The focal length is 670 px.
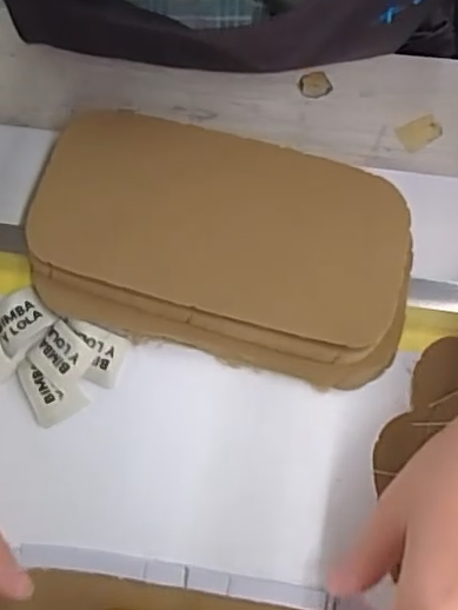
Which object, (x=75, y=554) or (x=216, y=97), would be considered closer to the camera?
(x=75, y=554)

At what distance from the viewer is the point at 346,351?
33.7cm

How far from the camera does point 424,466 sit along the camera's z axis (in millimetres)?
296

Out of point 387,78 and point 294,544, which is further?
point 387,78

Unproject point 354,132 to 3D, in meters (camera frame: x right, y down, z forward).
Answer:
(0.077, -0.105, 0.402)

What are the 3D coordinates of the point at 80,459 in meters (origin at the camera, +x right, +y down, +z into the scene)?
(-0.077, 0.080, 0.357)

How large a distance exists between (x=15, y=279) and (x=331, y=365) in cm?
17.9

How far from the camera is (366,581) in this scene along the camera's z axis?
1.014 feet

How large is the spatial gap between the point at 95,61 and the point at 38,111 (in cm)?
4.8

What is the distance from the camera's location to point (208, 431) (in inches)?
14.06

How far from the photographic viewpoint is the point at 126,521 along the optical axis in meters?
0.351

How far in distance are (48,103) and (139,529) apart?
0.848 feet

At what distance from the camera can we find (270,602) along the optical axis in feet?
1.130

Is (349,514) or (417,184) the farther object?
(417,184)

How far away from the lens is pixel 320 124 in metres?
0.406

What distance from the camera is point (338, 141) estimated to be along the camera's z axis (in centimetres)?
40.4

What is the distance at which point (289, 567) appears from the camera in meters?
0.342

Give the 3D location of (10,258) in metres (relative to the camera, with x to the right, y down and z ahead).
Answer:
(-0.124, -0.027, 0.377)

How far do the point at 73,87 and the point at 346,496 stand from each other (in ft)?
0.951

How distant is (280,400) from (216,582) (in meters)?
0.094

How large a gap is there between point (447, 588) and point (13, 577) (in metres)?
0.189
